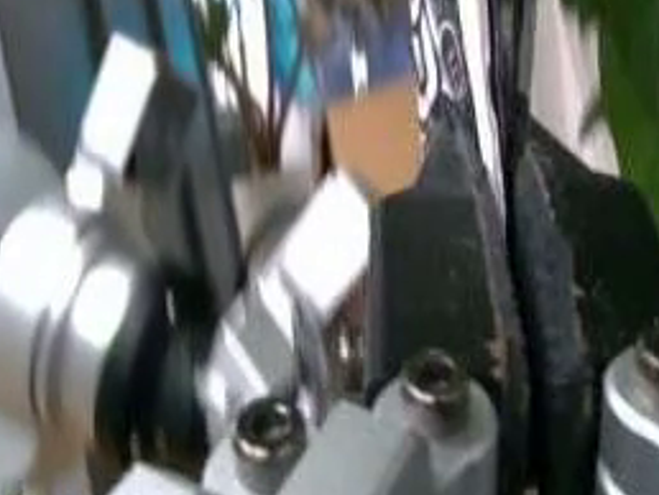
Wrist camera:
Can you tell if point column 473, row 151 is more than 200mm away from the camera? Reply YES or NO. -> NO
Along the viewing direction, how far away is point column 491, row 136? -> 130mm
how far apart point column 491, row 136 and point column 512, row 126 -> 3mm
